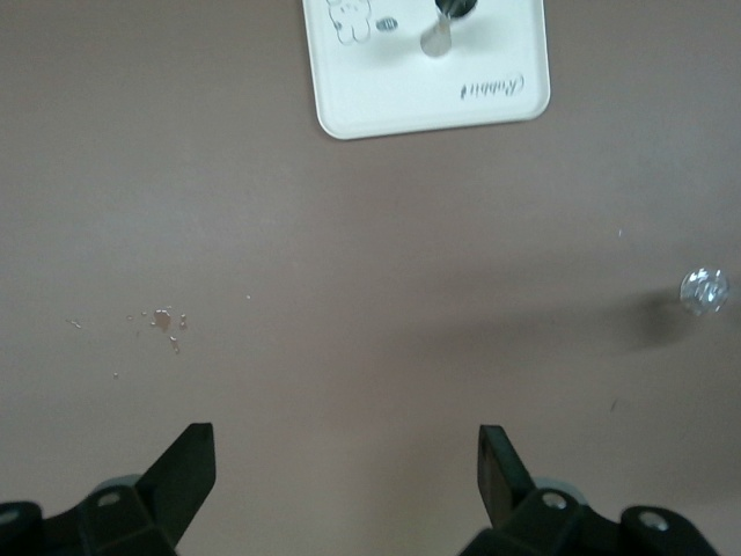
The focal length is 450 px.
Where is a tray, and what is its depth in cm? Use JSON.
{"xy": [382, 93], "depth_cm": 58.4}
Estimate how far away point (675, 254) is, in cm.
62.8
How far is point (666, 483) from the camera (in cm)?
66.2
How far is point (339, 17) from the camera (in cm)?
57.2
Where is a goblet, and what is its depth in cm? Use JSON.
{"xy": [704, 290], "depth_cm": 63.0}
